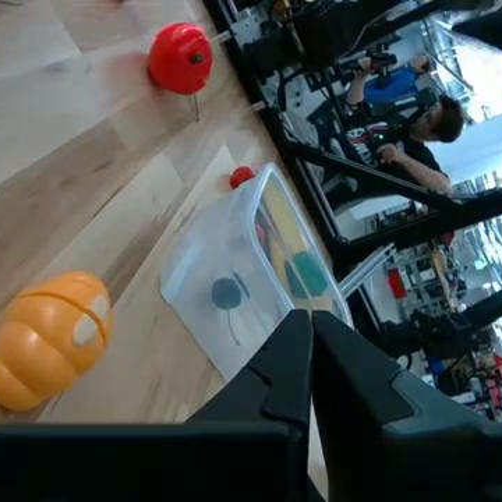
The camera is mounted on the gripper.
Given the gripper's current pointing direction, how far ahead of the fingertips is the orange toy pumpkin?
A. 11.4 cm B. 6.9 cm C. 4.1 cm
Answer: B
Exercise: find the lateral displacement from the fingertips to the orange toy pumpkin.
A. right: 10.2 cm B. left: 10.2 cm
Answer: B
